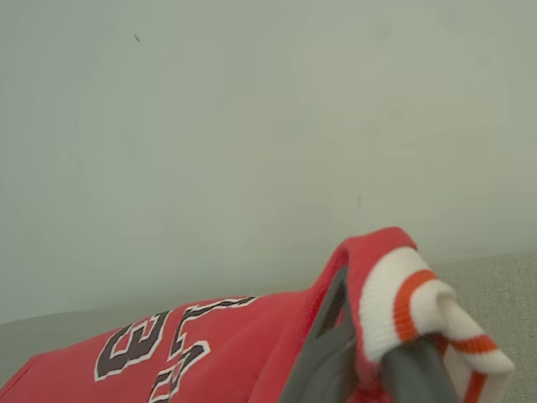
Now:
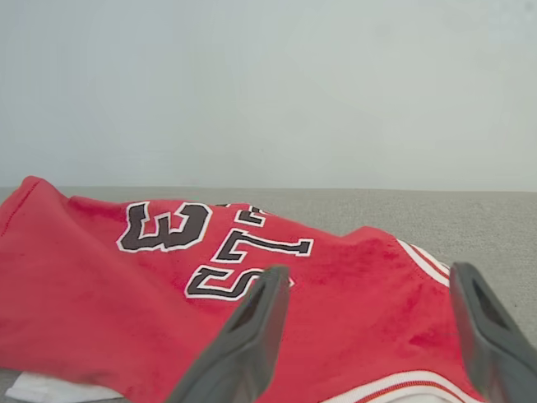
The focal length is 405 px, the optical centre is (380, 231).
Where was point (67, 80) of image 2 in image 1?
[135, 177]
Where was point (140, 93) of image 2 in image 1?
[211, 176]
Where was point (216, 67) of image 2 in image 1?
[286, 129]
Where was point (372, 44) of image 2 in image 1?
[477, 50]
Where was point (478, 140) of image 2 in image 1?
out of view
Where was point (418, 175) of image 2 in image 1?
out of view
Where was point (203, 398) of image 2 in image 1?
on the gripper
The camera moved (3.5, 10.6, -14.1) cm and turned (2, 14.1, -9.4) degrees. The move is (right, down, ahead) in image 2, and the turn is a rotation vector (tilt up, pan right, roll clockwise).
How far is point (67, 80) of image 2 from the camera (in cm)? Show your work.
In image 1: (135, 177)
Lens distortion: too large to triangulate
Depth by eye: about 57.0 cm
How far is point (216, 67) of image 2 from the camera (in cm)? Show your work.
In image 1: (286, 129)
Lens distortion: small
Corrected for the turn = (286, 129) rotated by (-2, -14.1, 9.4) degrees = (193, 112)
Parallax in y = 112 - 67 = 45 px
Pixels from centre = 112 - 231 = -119 px
Depth = (focal length * move down - pixels from centre * move ahead) / parallax = (405 * 10.6 - (-119) * (-14.1)) / 45 = (4293 - 1677.9) / 45 = 2615.1 / 45 = 58.1 cm
